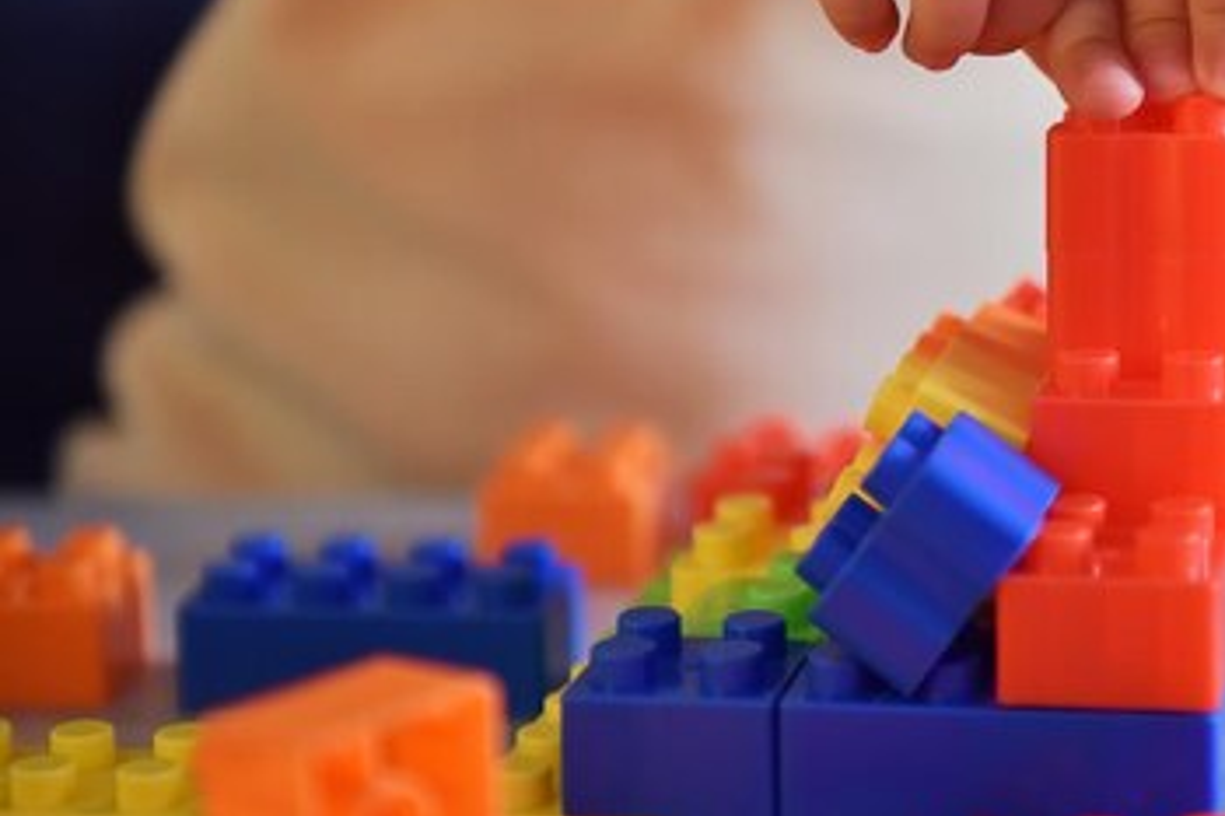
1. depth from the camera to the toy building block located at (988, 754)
About 24.5 inches.
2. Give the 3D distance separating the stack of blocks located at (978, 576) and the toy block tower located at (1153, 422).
About 1.7 inches.
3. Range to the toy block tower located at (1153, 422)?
About 25.5 inches.
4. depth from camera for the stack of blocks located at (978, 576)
About 24.3 inches.
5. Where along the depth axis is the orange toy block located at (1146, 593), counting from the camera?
About 24.3 inches.
